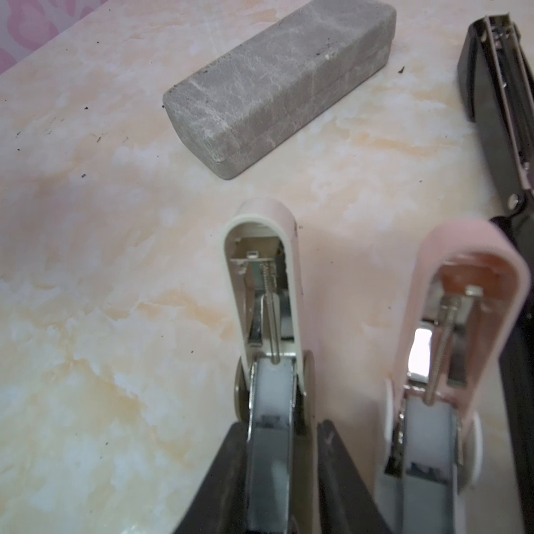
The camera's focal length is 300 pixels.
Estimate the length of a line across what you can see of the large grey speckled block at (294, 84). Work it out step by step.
True size ≈ 6.9 cm
Edges: (258, 33), (316, 115)
Size in the image = sqrt((316 - 258)^2 + (115 - 33)^2) = 100 px
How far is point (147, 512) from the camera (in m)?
0.114
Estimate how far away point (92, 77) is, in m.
0.302
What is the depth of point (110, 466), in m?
0.124
